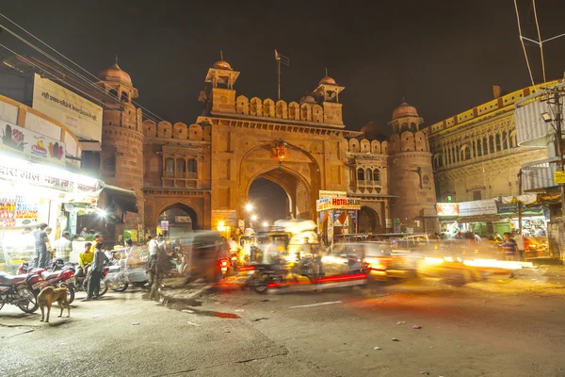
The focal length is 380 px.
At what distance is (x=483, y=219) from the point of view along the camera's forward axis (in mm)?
29828

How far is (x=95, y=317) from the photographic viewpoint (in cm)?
693

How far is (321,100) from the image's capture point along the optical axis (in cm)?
3319

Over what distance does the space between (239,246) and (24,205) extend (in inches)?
354

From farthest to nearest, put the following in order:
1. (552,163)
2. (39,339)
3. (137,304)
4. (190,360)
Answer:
(552,163) > (137,304) > (39,339) > (190,360)

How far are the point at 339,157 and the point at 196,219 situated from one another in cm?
1270

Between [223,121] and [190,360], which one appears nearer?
[190,360]

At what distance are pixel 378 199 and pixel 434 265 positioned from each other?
18.2m

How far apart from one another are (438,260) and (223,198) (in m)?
16.6

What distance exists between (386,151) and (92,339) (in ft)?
107

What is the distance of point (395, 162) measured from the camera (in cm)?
3450

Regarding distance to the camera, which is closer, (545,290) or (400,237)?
(545,290)

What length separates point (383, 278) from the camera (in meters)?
12.0

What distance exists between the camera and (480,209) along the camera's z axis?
3083 centimetres

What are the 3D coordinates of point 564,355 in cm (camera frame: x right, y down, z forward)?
(317, 188, 430)

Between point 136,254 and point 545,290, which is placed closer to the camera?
point 545,290

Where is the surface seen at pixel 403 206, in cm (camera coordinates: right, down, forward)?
(1062, 161, 3356)

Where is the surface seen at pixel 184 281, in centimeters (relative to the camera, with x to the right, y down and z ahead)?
(-315, 297, 1224)

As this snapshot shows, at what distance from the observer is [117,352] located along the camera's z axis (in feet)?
15.3

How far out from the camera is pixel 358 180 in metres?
33.6

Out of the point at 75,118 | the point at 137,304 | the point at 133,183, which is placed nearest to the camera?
the point at 137,304

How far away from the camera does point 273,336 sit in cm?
543

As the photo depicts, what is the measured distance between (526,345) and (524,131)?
18.8 meters
